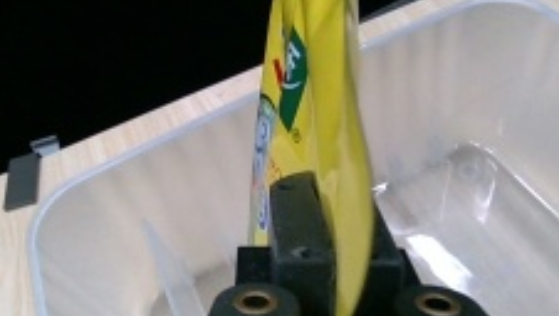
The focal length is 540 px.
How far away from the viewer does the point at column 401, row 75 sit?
10.2 inches
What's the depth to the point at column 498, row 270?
10.3 inches
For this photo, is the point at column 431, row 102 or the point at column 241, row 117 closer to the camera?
the point at column 241, row 117
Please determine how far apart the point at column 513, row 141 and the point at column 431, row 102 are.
2.0 inches
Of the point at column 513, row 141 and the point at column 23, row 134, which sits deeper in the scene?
the point at column 23, row 134
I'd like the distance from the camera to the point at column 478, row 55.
10.5 inches
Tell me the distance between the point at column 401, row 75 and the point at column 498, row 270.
4.1 inches
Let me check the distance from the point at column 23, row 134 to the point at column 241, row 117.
31.0 inches
